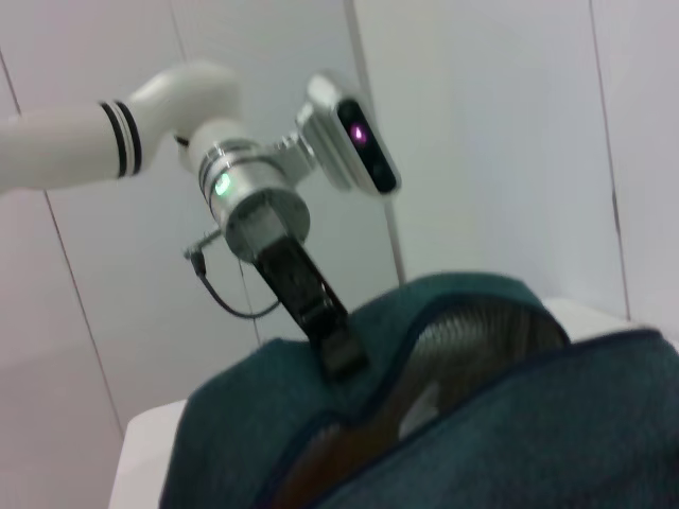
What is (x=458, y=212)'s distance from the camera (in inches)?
44.69

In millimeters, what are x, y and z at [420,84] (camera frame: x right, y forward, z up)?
(131, 1141, 307)

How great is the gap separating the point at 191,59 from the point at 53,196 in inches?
17.29

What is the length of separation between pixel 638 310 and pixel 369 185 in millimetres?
428

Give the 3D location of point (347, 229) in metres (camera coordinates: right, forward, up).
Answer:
(0.003, 1.547, 0.067)

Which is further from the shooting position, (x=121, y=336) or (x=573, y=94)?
(x=121, y=336)

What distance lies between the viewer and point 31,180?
18.73 inches

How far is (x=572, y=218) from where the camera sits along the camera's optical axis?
81.3cm

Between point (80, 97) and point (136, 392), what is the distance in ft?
2.342

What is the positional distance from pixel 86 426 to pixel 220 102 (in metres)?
1.324

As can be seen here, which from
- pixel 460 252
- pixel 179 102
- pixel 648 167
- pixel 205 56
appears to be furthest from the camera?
pixel 205 56

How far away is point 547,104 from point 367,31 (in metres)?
0.631

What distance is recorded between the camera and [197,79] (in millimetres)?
522

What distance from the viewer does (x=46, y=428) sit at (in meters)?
1.596

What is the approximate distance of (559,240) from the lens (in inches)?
33.59

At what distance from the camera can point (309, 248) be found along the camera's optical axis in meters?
1.553

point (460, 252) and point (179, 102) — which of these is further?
point (460, 252)

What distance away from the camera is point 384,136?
1390 millimetres

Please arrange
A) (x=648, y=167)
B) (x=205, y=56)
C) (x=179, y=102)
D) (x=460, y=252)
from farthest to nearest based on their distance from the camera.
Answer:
1. (x=205, y=56)
2. (x=460, y=252)
3. (x=648, y=167)
4. (x=179, y=102)

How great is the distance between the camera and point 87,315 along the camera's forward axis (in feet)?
5.050

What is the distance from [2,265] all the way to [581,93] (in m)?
1.311

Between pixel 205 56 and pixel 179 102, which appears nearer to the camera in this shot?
pixel 179 102

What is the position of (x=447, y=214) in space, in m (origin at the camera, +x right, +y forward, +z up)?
(0.186, 1.185, 0.079)
